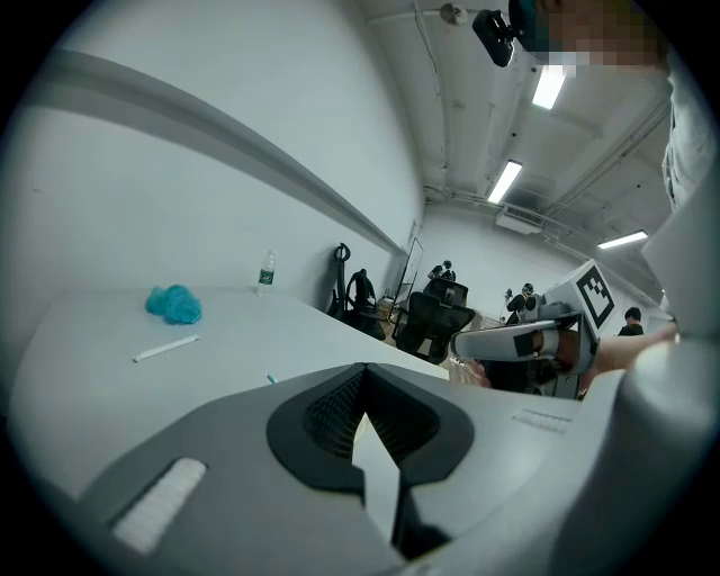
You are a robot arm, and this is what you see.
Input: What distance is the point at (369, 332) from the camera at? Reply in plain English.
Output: Roughly 1.49 m.
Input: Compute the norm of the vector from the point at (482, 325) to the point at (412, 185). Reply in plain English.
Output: Somewhere around 2.91 m.
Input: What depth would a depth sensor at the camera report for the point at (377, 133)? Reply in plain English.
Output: The camera is 1.31 m from the point at (377, 133).
